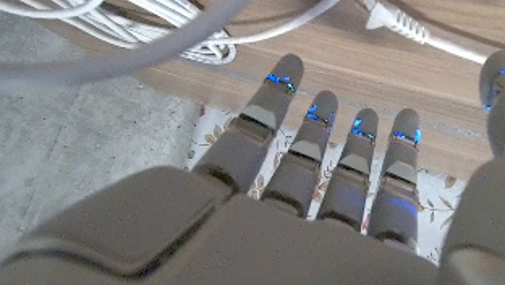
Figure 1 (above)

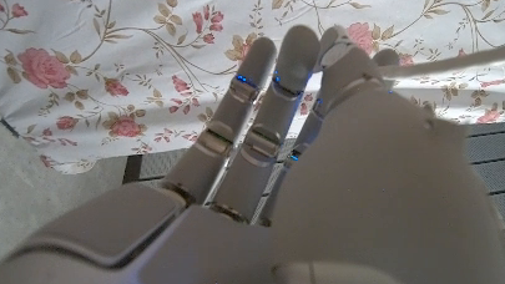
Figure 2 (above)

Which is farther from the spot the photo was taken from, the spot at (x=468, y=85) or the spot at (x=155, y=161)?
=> the spot at (x=155, y=161)
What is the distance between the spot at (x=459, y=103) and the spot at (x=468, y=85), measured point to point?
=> 45 mm
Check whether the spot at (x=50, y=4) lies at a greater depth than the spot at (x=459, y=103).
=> no
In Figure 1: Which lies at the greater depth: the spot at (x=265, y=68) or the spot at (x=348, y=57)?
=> the spot at (x=265, y=68)
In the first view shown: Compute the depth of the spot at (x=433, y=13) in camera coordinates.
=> 159 mm
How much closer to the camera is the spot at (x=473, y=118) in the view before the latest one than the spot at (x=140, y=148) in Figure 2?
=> 468 mm
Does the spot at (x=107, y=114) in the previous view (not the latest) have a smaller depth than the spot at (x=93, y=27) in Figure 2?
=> no
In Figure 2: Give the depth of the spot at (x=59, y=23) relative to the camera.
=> 529 mm
